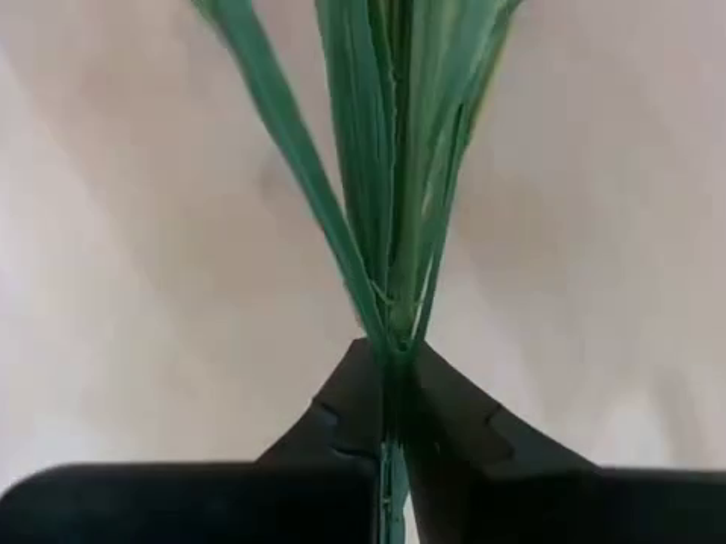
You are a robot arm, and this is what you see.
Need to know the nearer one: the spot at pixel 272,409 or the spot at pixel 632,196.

The spot at pixel 632,196

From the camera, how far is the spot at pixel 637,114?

131 millimeters

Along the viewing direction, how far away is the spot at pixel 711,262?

142 millimeters

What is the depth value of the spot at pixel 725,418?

156 millimeters

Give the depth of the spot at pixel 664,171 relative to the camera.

135 millimeters

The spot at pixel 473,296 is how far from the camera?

146 millimeters

